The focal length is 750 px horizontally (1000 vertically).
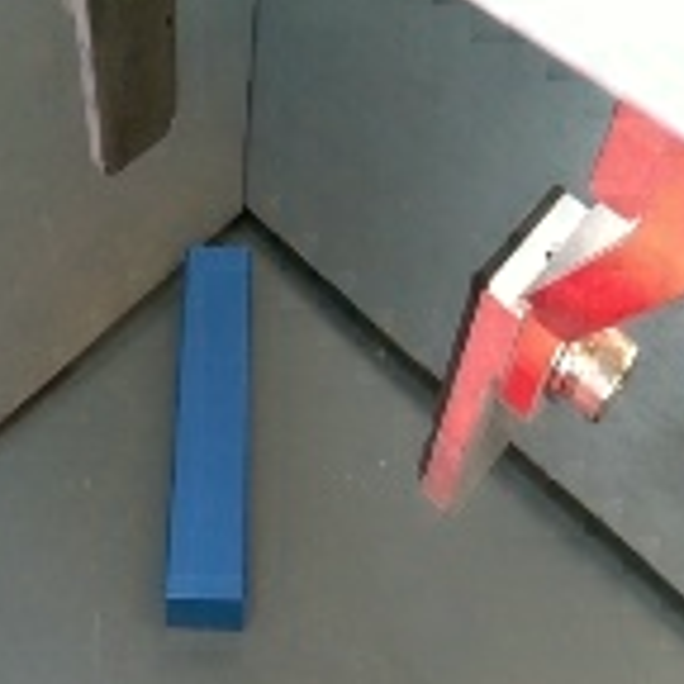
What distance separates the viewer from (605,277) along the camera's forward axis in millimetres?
104

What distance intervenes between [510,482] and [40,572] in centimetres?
21.2

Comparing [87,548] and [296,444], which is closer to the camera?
[87,548]

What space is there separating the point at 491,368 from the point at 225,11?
331 millimetres

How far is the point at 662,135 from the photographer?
9.9 centimetres

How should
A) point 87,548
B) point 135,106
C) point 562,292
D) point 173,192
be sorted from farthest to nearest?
point 173,192, point 87,548, point 135,106, point 562,292

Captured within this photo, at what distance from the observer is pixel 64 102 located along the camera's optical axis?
0.345 meters

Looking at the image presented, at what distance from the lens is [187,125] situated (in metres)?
0.390

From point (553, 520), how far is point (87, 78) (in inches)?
10.18

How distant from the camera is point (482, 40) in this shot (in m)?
0.372

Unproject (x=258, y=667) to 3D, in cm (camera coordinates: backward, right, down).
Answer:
(-28.9, -3.3, 9.7)

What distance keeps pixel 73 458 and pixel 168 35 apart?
7.84 inches

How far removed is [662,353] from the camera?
33.1 centimetres

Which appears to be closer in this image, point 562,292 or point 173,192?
point 562,292

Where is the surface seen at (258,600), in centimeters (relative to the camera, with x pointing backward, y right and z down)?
(-30.4, -3.5, 8.1)

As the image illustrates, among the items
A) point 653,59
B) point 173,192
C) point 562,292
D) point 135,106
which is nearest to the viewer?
point 653,59

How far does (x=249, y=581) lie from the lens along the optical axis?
30.7 centimetres

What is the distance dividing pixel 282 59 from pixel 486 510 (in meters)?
0.208

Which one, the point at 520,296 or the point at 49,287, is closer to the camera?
the point at 520,296

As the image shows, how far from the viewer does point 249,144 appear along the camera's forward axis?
0.415 m

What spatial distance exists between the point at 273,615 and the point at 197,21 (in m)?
0.235

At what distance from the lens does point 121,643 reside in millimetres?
285

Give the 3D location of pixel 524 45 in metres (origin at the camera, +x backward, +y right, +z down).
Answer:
(-0.365, 0.082, -0.101)
